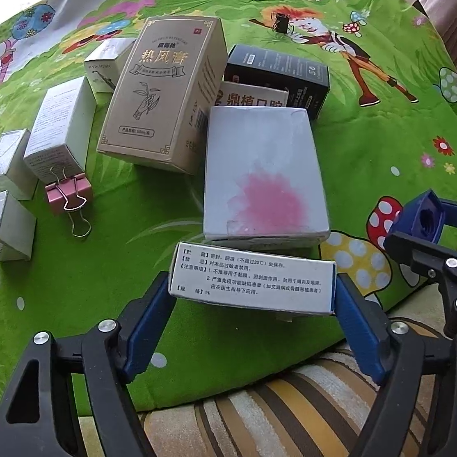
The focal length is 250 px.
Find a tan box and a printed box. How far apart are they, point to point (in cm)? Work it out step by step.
Tan box: pixel (164, 97), depth ≈ 12.1 cm
Printed box: pixel (207, 274), depth ≈ 10.4 cm
Offset across the image ≈ 9.2 cm
Depth offset = 12.1 - 10.4 = 1.7 cm
Straight-line distance = √(offset across the image² + depth offset²) = √(9.2² + 1.7²) = 9.4 cm
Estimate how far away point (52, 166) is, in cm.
14.0
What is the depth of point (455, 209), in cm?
13.5
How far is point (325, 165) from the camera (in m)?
0.19
